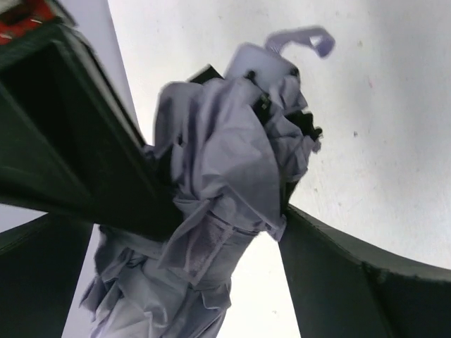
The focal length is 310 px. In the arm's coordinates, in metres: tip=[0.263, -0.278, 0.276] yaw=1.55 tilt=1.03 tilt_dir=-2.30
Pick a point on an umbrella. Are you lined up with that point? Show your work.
Umbrella: at (228, 161)
Spot straight below the gripper: (396, 143)
Gap right in the picture ≈ 0.039 m (measured parallel to the ground, though from here the point appears left of the landing spot)
Gap up in the picture ≈ 0.034 m (measured parallel to the ground, though from here the point appears below the landing spot)
Picture right, in the arm's axes = (cos(yaw), sin(yaw)) = (cos(1.55), sin(1.55)) = (0.021, 1.000)
Picture up, in the arm's axes = (-sin(yaw), cos(yaw)) = (-1.000, 0.021)
Move = gap right * picture right + gap up * picture up = 0.039 * (0.021, 1.000) + 0.034 * (-1.000, 0.021) = (-0.033, 0.040) m
Goal = tip + move = (0.263, -0.278) + (-0.033, 0.040) = (0.230, -0.238) m
Distance to move = sqrt((-0.033)^2 + 0.040^2) = 0.052 m
Lined up (within 0.02 m)? 0.052 >= 0.02, so no
